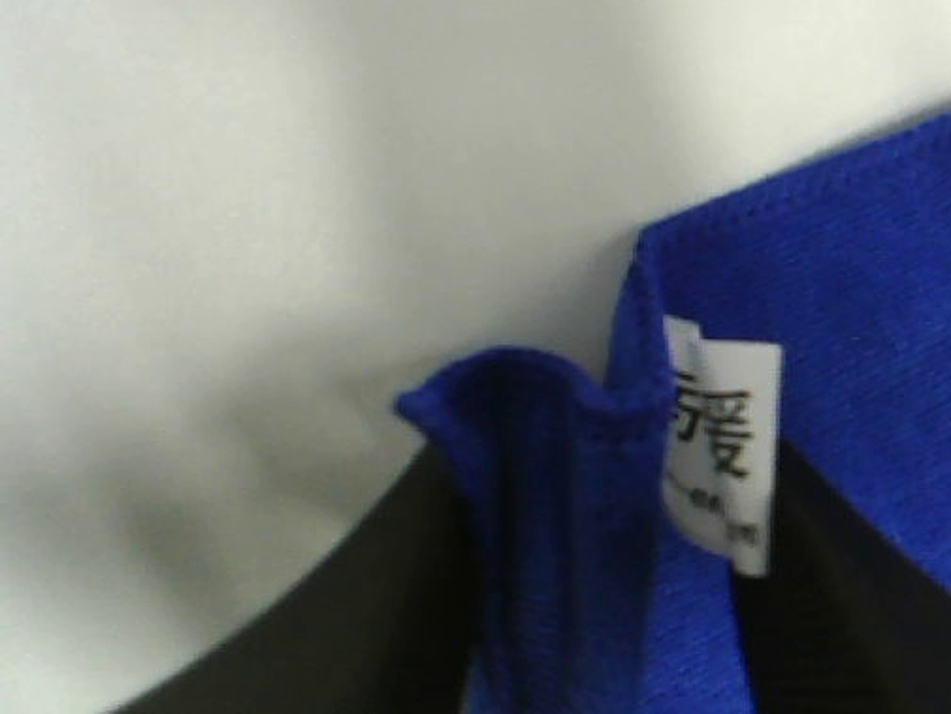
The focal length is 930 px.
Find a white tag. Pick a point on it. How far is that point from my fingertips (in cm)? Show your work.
Where the fingertips would meet: at (598, 510), depth ≈ 12.1 cm
White tag: at (724, 447), depth ≈ 10.0 cm
Forward = object depth - fingertip depth = 10.0 - 12.1 = -2.1 cm
Right of the fingertips ≈ 1.4 cm
Down from the fingertips ≈ -1.2 cm
Distance = √(forward² + right² + down²) = √((-2.1)² + 1.4² + (-1.2)²) = 2.8 cm
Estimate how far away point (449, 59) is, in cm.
11.0
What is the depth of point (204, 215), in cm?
10.8
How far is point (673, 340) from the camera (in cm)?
10.9
